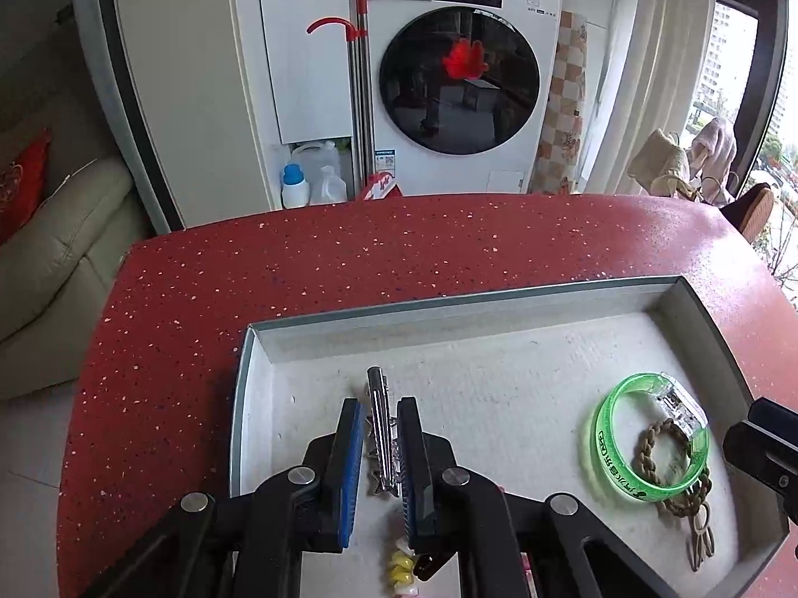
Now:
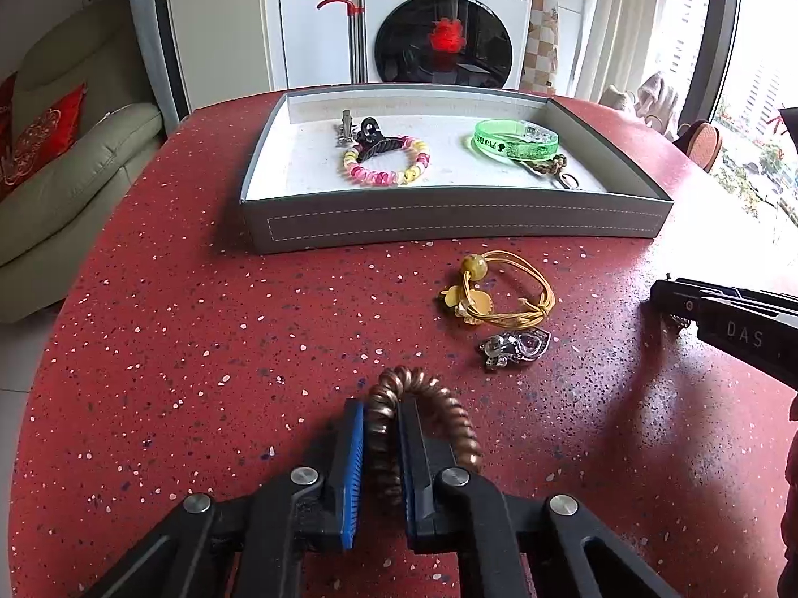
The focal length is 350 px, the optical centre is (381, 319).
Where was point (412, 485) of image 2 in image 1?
on the gripper
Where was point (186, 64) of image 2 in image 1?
[148, 112]
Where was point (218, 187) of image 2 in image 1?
hidden
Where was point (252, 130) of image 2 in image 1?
[210, 362]
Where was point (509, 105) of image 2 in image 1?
[631, 296]
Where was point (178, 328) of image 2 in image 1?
out of view
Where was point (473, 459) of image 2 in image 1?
out of view
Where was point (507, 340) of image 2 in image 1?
out of view
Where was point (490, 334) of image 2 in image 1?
out of view
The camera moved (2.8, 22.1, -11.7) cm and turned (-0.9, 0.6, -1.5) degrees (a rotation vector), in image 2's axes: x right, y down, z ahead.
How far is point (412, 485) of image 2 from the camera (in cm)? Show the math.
Same point in image 1: it moves with the camera, so can't triangulate
Depth by eye ≈ 7.8 cm
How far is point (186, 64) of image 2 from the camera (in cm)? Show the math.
Same point in image 1: (148, 112)
Lens distortion: too large to triangulate
Depth by eye ≈ 65.9 cm
